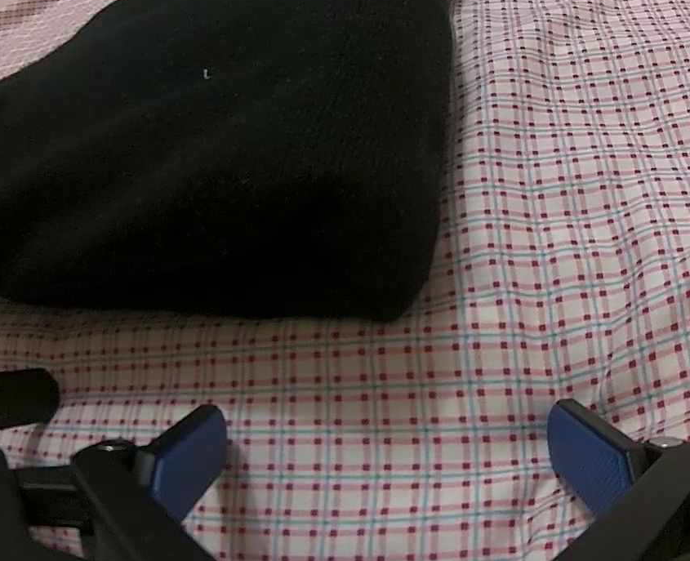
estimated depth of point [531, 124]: 0.195 m
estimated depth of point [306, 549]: 0.134 m
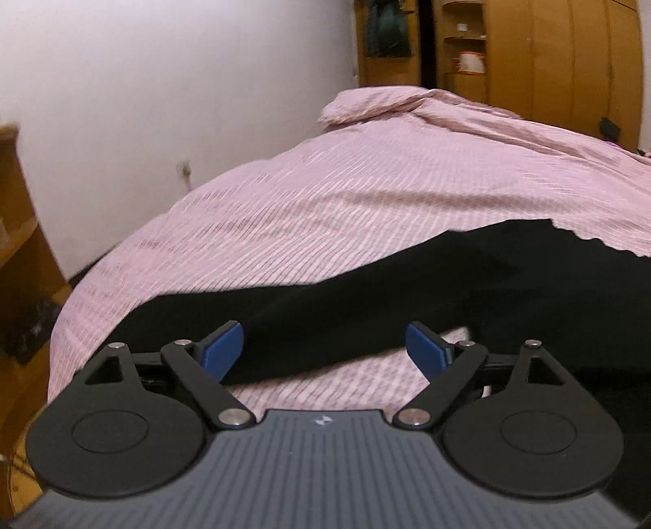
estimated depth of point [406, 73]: 2.575 m
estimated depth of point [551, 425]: 0.047 m
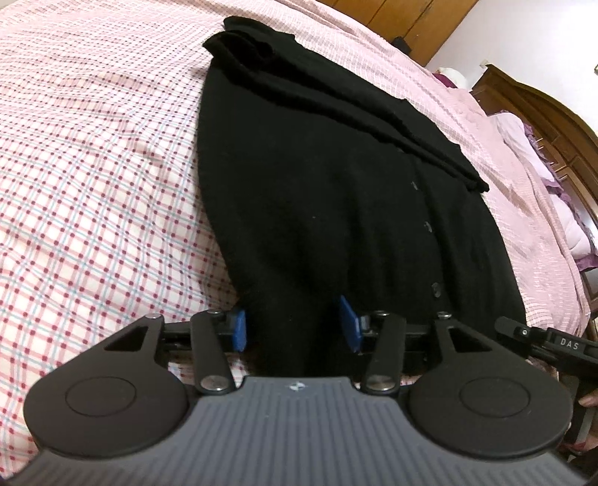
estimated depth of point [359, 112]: 0.296 m
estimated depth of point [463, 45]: 2.012 m
